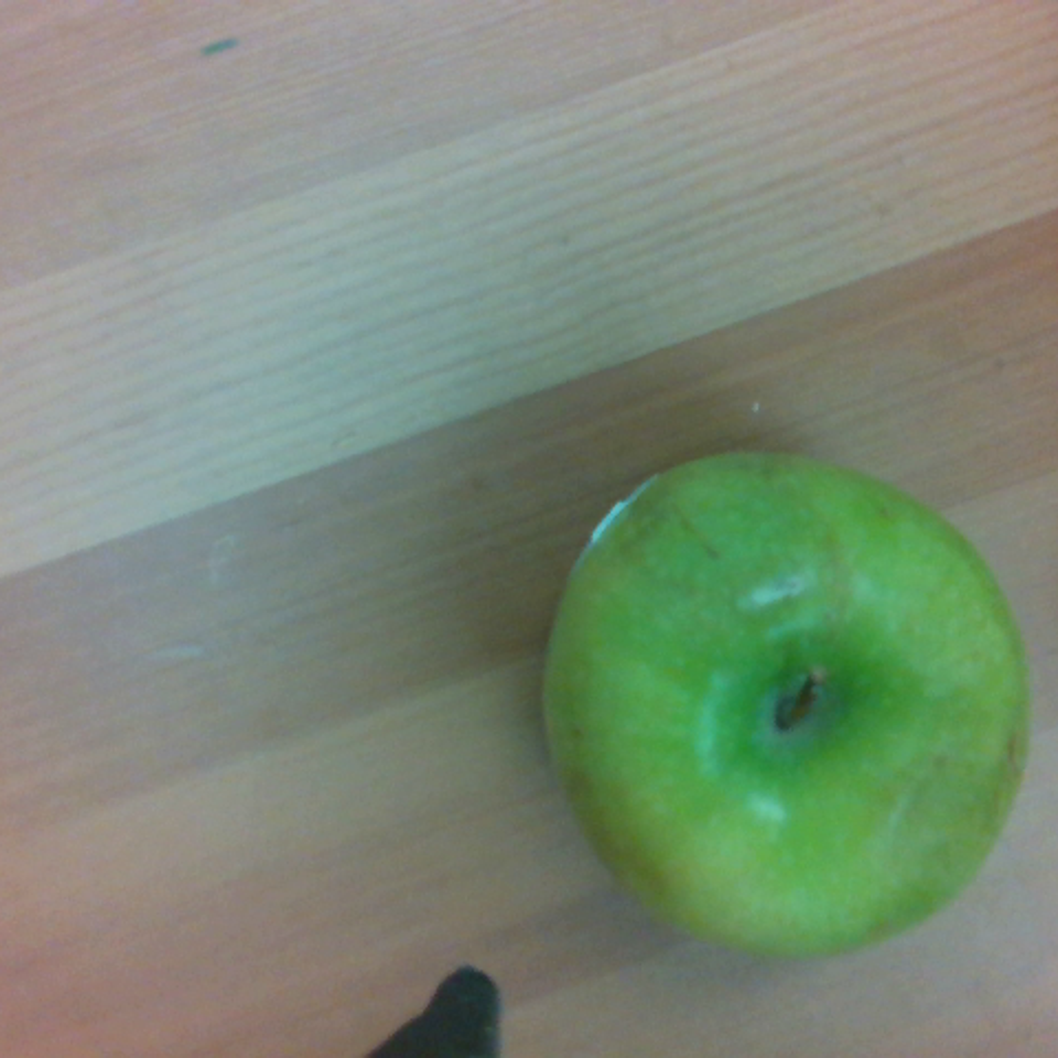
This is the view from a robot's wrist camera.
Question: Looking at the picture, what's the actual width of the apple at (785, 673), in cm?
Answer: About 6 centimeters.

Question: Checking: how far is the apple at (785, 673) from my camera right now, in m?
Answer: Roughly 0.16 meters.

